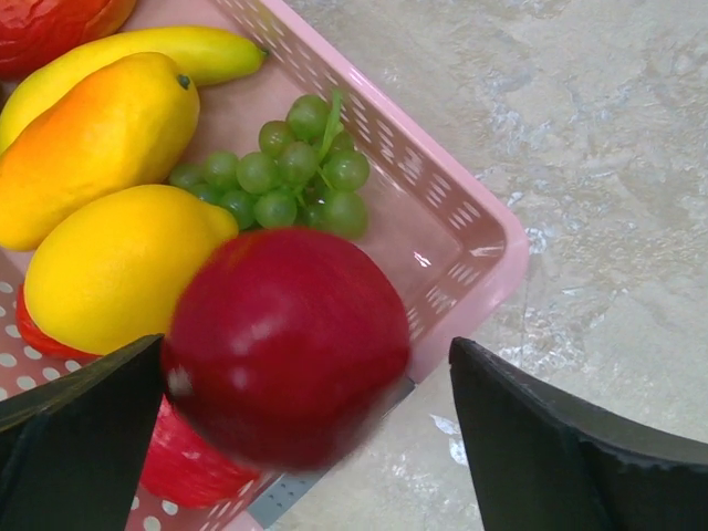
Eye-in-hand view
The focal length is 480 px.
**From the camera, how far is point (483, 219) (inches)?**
6.8 in

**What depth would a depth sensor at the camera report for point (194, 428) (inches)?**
5.1 in

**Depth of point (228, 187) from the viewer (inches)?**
8.5 in

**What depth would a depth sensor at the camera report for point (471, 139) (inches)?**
9.7 in

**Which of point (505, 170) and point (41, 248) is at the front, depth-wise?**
point (41, 248)

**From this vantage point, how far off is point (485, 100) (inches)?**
9.7 in

